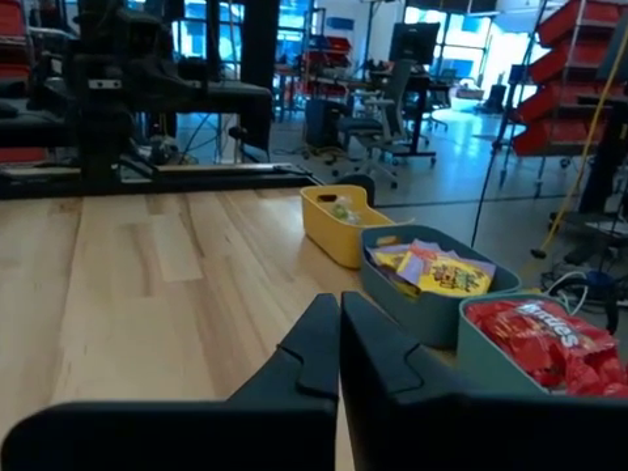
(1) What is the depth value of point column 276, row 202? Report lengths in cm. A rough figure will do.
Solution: I'd say 72cm.
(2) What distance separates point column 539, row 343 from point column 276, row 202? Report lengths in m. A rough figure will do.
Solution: Around 0.49m.
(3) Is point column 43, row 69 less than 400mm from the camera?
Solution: No
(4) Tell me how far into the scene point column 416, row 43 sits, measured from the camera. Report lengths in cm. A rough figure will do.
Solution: The camera is 419cm from point column 416, row 43.
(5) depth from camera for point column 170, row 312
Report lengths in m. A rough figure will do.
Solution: 0.39m, roughly.
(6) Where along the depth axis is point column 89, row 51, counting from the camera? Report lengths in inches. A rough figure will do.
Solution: The camera is 21in from point column 89, row 51.
